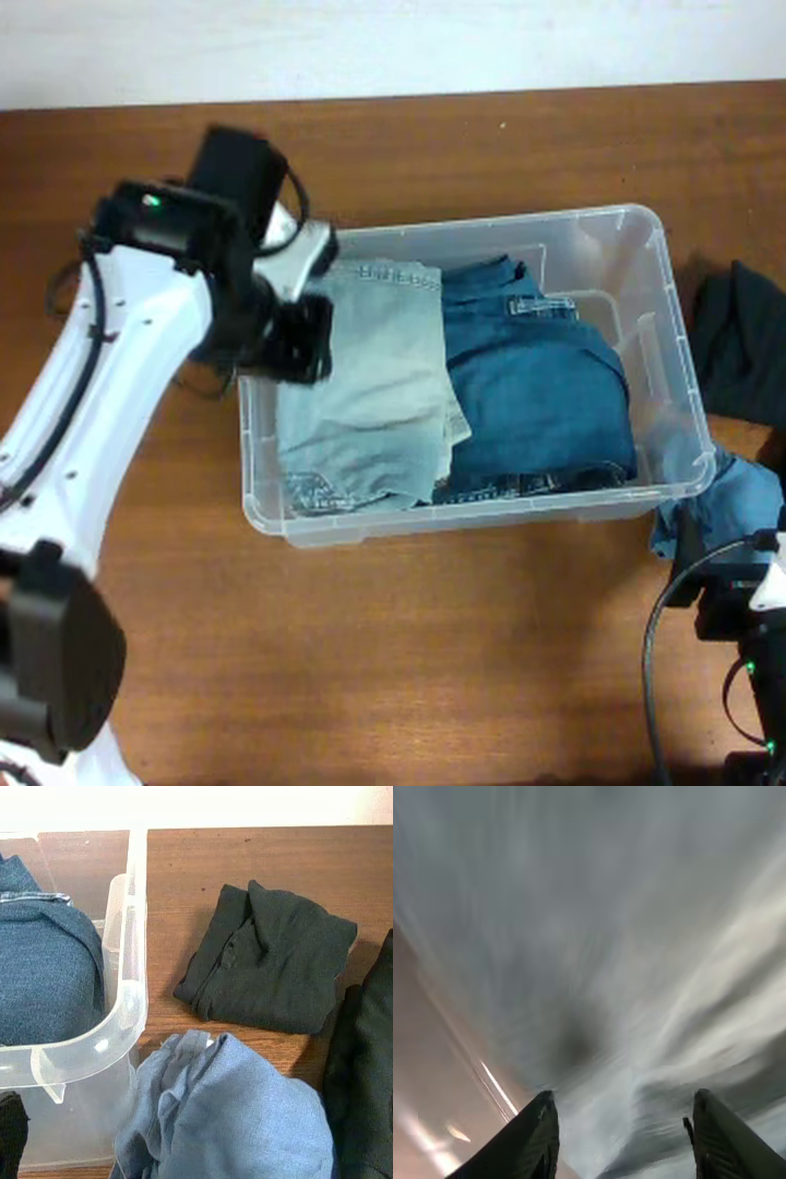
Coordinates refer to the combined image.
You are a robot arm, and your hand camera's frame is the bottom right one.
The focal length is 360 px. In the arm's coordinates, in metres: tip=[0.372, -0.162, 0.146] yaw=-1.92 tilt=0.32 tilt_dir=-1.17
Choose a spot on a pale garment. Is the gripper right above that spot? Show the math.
Pale garment: pixel (639, 950)
Spot straight below the gripper: (575, 982)
Offset right in the image ≈ 0.042 m
Offset up in the image ≈ 0.021 m
Image right, in the arm's axes = (cos(yaw), sin(yaw)) = (cos(-1.92), sin(-1.92)) = (-0.342, -0.940)
Image up, in the arm's axes = (-sin(yaw), cos(yaw)) = (0.940, -0.342)
Move = offset right × image right + offset up × image up = 0.042 × (-0.342, -0.940) + 0.021 × (0.940, -0.342) = (0.005, -0.047) m
Goal = tip + move = (0.372, -0.162) + (0.005, -0.047) = (0.377, -0.209) m
Length of the move = √(0.005² + (-0.047)²) = 0.047 m
Lined up (within 0.02 m)? 0.047 ≥ 0.02, so no
